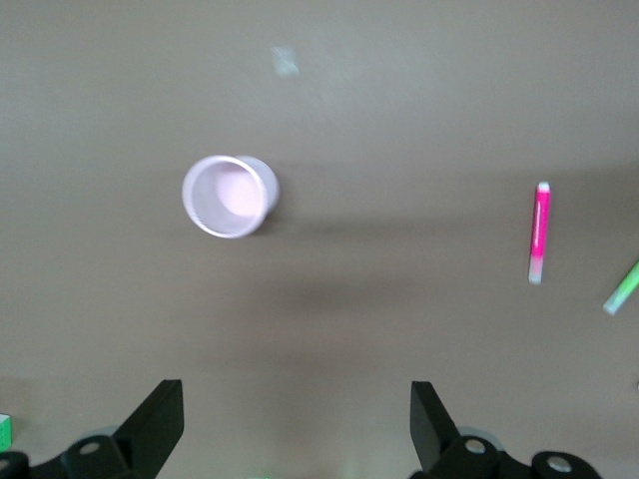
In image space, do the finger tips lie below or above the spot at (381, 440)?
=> Above.
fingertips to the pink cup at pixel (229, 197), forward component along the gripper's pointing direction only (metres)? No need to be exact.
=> Approximately 0.35 metres.
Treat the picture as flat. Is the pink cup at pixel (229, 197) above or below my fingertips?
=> Above.
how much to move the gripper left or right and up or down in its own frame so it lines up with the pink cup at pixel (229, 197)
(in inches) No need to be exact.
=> Left by 4 inches, up by 4 inches.
